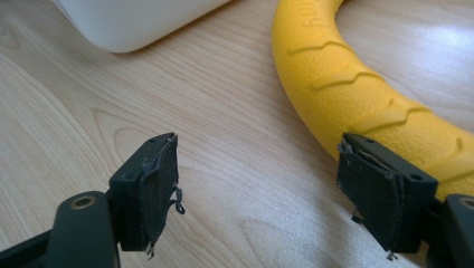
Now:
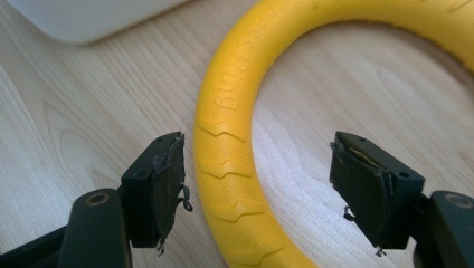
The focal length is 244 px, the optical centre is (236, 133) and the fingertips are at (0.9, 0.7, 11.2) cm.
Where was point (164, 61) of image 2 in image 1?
[218, 50]
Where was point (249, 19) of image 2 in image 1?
out of view
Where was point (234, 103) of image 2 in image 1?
[324, 22]
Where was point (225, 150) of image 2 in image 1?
[339, 56]
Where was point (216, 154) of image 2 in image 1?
[330, 63]
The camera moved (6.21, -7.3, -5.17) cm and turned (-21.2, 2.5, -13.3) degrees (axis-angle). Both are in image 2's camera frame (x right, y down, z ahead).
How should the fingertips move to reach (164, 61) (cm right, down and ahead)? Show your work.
Same point in image 1: (218, 50)
Lens distortion: small
Without the rotation = (218, 50) rotated by (21.2, -2.5, 13.3) degrees = (238, -75)
Shift in y = -75 - 61 = -136 px
Pixels from centre = -75 - 133 = -208 px
Depth = (focal length × move down - pixels from centre × move ahead) / shift = (244 × (-7.3) - (-208) × (-5.17)) / (-136) = (-1781.2 - 1075.36) / (-136) = -2856.56 / (-136) = 21.0 cm
Right of the camera = (x - centre x) × depth / focal length = (164 - 236) × 21.0 / 244 = -6.2 cm
Down from the camera = (y - centre y) × depth / focal length = (61 - 133) × 21.0 / 244 = -6.2 cm
From the fingertips = (right, down, depth) - fingertips = (-6.2, -6.2, 21.0) - (0.9, 0.7, 11.2) = (-7.1, -6.9, 9.8) cm
Between the fingers? no
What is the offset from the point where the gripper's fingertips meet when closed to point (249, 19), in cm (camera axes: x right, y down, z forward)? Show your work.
Same point in image 1: out of view, so can't triangulate
Depth ≈ 18.0 cm
Right of the camera = (x - centre x) × depth / focal length = (249 - 236) × 18.0 / 244 = 1.0 cm
Down from the camera = (y - centre y) × depth / focal length = (19 - 133) × 18.0 / 244 = -8.4 cm
From the fingertips = (right, down, depth) - fingertips = (1.0, -8.4, 18.0) - (0.9, 0.7, 11.2) = (0.1, -9.1, 6.8) cm
Between the fingers? no
